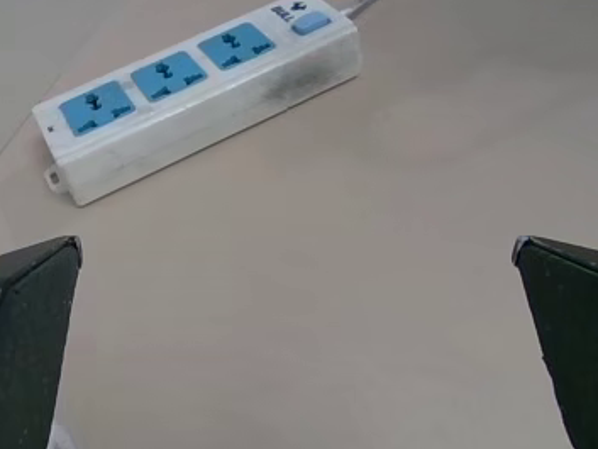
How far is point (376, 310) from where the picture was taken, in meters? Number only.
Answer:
0.268
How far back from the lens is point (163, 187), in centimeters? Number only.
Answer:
32.4
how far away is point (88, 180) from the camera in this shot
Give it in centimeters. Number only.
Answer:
31.4
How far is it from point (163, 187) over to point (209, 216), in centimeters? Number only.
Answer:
3.2
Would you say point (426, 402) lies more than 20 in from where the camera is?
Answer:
No
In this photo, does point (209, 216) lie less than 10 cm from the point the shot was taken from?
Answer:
No
